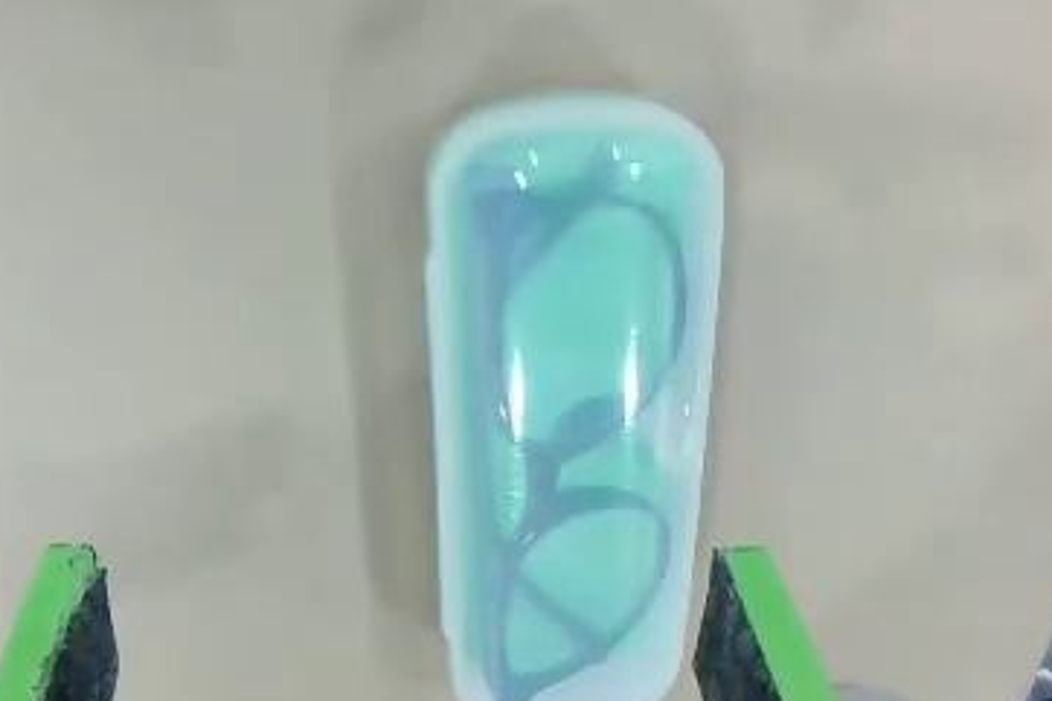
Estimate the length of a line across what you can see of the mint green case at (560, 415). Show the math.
True size ~ 6.3 cm
Opposite edges: (434, 415), (704, 415)
Size in the image = 704 - 434 = 270 px
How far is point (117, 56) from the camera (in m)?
0.21
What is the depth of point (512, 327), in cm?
21.8
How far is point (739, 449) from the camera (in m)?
0.26
